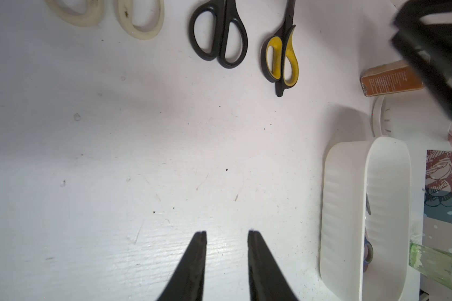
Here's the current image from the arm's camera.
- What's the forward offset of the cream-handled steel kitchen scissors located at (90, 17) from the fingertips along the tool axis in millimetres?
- 104 millimeters
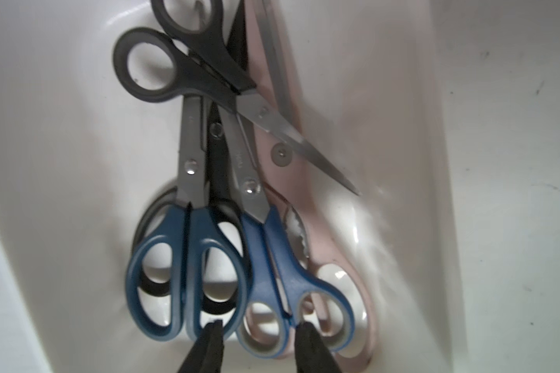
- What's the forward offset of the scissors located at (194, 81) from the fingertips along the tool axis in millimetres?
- 69 millimeters
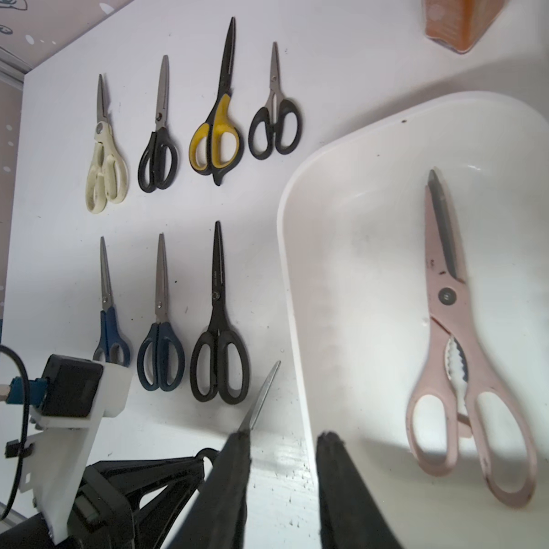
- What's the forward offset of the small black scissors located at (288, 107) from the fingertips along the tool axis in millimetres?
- 270 millimeters
